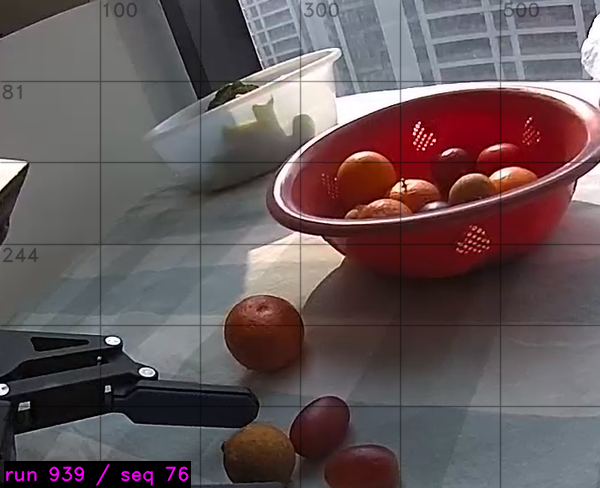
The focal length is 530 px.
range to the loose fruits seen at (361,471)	159 millimeters
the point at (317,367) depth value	236 millimeters
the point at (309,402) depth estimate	199 millimeters
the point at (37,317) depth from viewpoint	446 millimeters
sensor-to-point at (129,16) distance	696 millimeters
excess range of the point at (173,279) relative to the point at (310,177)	54 millimeters
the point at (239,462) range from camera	174 millimeters
